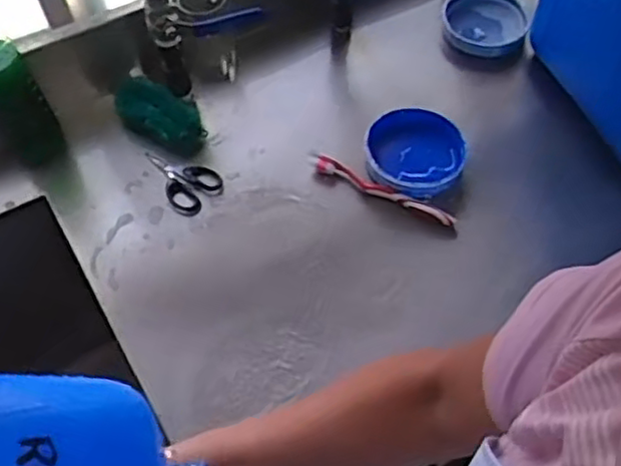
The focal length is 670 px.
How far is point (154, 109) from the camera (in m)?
0.820
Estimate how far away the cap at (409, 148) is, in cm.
81.2
